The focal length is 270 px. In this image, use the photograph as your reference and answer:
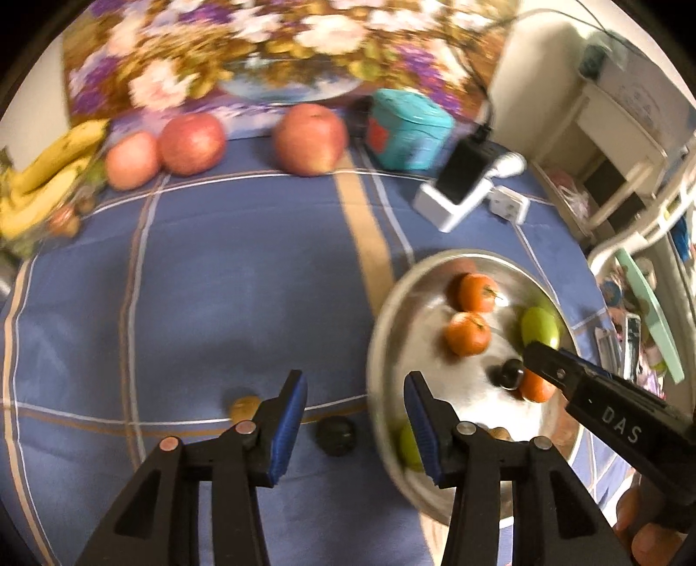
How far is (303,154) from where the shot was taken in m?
0.22

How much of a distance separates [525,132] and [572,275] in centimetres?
34.6

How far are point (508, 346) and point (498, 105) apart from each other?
17.89 inches

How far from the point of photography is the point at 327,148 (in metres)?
0.22

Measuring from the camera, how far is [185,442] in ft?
0.45

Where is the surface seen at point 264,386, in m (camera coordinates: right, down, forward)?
(-0.059, 0.054, 0.166)

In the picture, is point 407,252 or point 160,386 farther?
point 407,252

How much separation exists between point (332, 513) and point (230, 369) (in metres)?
0.12

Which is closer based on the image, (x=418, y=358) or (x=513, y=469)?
(x=513, y=469)

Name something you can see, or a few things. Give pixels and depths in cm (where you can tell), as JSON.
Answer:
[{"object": "dark plum", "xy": [335, 436], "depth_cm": 14.7}, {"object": "flower painting", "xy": [243, 52]}, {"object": "teal box", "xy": [407, 131], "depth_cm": 23.4}, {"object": "steel bowl", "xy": [383, 322], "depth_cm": 17.0}, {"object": "tan fruit", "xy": [243, 407], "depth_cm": 14.2}]

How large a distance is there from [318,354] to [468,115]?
1.298 feet

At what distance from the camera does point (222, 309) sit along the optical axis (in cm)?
18.0

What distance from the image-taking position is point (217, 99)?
21.2 cm

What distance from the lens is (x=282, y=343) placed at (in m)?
0.18

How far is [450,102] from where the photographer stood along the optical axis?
279mm

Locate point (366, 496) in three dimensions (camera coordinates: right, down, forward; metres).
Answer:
(0.010, 0.130, 0.149)

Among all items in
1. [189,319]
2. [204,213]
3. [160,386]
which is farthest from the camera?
[204,213]

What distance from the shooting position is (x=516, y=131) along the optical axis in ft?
1.31
